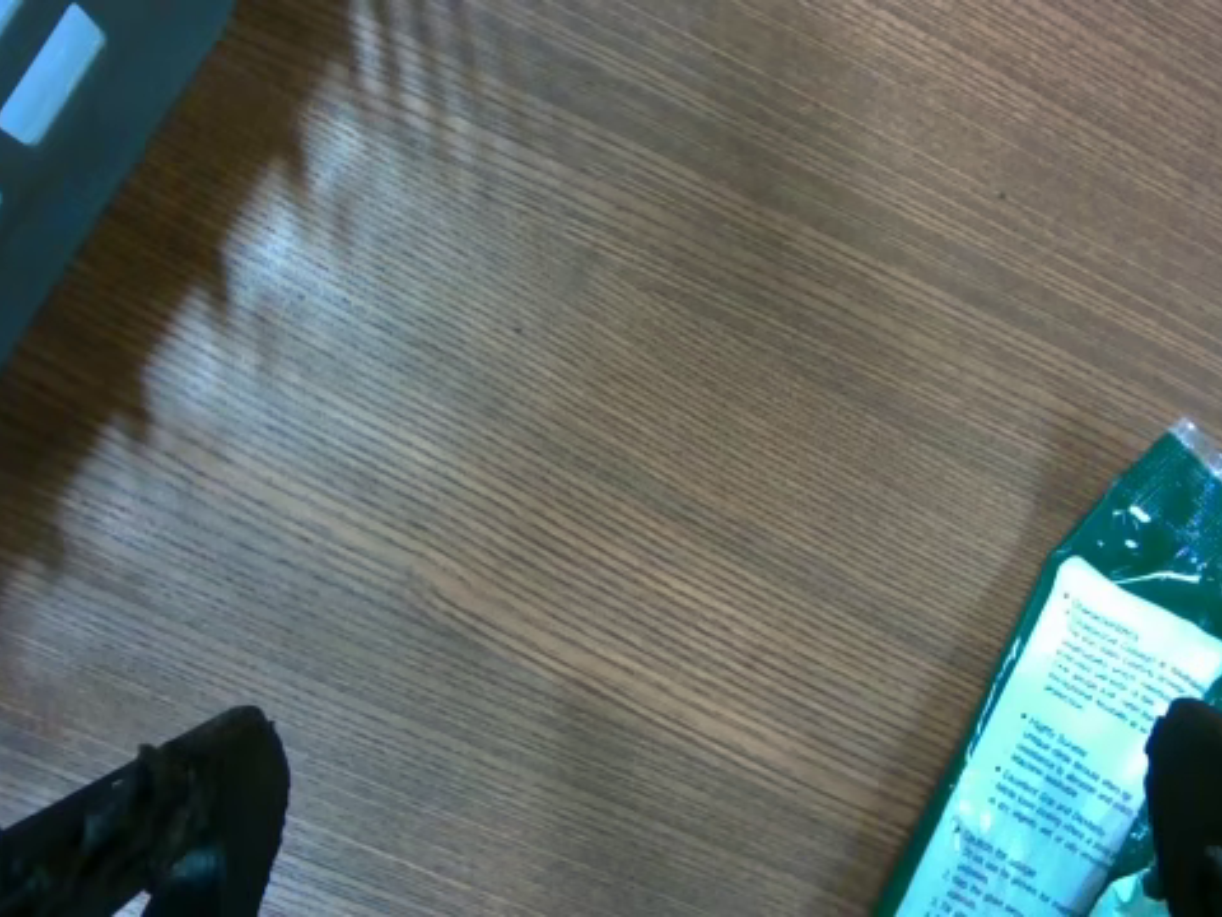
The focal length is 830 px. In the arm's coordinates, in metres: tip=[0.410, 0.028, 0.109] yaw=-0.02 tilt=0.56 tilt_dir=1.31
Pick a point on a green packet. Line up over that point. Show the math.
Green packet: pixel (1200, 599)
Going straight down, the gripper lands at: (645, 628)
Gap right in the image: about 0.152 m
Gap up in the image: about 0.007 m
Image right, in the arm's axes = (cos(yaw), sin(yaw)) = (cos(-0.02), sin(-0.02)) = (1.000, -0.020)
Image up, in the arm's axes = (-sin(yaw), cos(yaw)) = (0.020, 1.000)
Move = gap right * image right + gap up * image up = 0.152 * (1.000, -0.020) + 0.007 * (0.020, 1.000) = (0.152, 0.004) m
Goal = tip + move = (0.410, 0.028) + (0.152, 0.004) = (0.562, 0.032) m
Distance to move = sqrt(0.152^2 + 0.004^2) = 0.152 m
Lined up before the move (within 0.02 m)? 0.152 >= 0.02, so no
